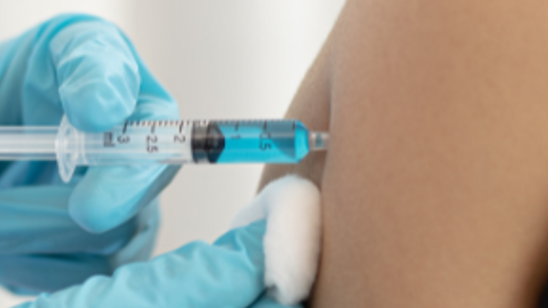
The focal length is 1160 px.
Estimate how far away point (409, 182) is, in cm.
23.9
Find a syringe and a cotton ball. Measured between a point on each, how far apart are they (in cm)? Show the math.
Syringe: at (135, 144), depth ≈ 30.0 cm
Cotton ball: at (288, 235), depth ≈ 26.1 cm
Difference in the image plane ≈ 4.0 cm
Depth difference = 30.0 - 26.1 = 3.9 cm
Straight-line distance = √(difference in the image plane² + depth difference²) = √(4.0² + 3.9²) = 5.6 cm
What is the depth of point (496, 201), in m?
0.23
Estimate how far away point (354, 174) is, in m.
0.25
